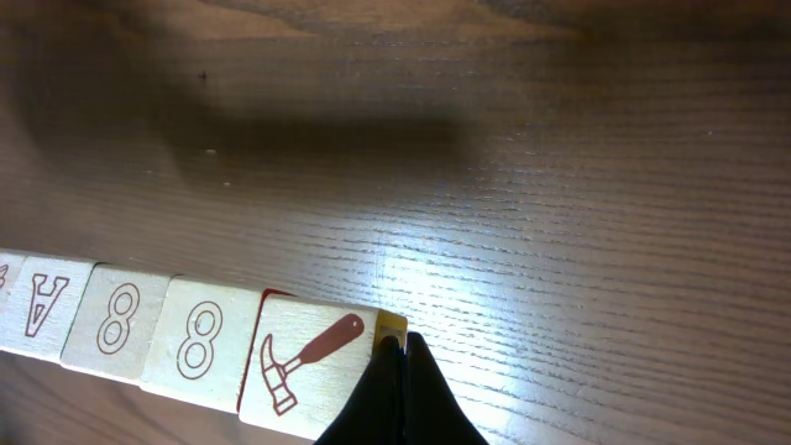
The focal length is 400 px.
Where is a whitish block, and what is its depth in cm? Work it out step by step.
Location: (105, 351)
Endpoints: (98, 374), (130, 270)
Size in pixels = √((130 - 98)² + (374 - 270)²) = 109 px
Real size ≈ 2.9 cm
Distance from the camera = focal length × real size / size in pixels = 400 × 2.9 / 109 = 10.6 cm
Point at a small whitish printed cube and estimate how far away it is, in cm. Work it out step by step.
Location: (42, 304)
Endpoints: (24, 354), (59, 259)
Size in pixels = √((59 - 24)² + (354 - 259)²) = 101 px
Real size ≈ 2.9 cm
Distance from the camera = focal length × real size / size in pixels = 400 × 2.9 / 101 = 11.5 cm
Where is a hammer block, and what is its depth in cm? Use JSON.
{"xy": [317, 335], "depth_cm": 9.7}
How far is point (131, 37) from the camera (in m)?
0.19
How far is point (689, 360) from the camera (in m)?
0.15
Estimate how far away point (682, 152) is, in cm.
13.7
